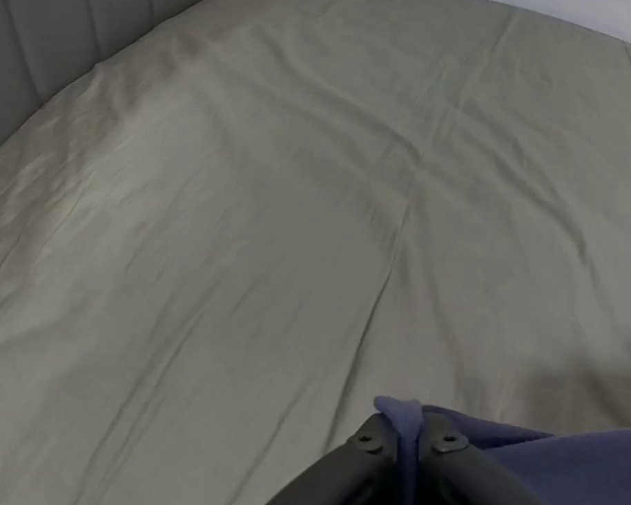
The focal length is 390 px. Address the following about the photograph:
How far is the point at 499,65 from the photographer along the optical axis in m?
0.48

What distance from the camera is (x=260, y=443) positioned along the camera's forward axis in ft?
0.69

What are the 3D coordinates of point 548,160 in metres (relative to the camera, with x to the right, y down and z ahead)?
(0.236, -0.097, 0.345)

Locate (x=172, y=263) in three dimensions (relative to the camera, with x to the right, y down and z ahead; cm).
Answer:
(-11.0, 0.8, 29.2)

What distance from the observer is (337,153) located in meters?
0.36

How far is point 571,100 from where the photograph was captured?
1.410 feet

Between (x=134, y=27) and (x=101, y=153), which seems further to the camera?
(x=134, y=27)

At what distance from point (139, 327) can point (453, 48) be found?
1.802 ft

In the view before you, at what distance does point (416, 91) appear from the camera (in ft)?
1.41

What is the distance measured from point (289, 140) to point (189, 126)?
0.12 meters

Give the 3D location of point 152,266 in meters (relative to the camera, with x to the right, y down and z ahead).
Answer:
(-0.128, 0.011, 0.292)

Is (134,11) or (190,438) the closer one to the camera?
(190,438)

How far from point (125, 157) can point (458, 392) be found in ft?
1.23

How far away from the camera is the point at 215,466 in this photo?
0.663 ft

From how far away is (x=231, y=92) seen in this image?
0.44m

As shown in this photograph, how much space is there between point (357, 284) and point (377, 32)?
0.47 metres

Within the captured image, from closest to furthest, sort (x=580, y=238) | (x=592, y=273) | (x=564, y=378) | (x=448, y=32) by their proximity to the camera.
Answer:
(x=564, y=378) → (x=592, y=273) → (x=580, y=238) → (x=448, y=32)

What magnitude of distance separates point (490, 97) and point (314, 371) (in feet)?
1.28

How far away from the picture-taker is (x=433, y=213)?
0.30 m

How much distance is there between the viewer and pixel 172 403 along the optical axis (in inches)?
8.92

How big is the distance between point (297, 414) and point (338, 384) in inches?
1.22

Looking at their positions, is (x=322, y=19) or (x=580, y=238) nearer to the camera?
(x=580, y=238)

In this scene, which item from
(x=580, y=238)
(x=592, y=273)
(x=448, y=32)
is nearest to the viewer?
(x=592, y=273)
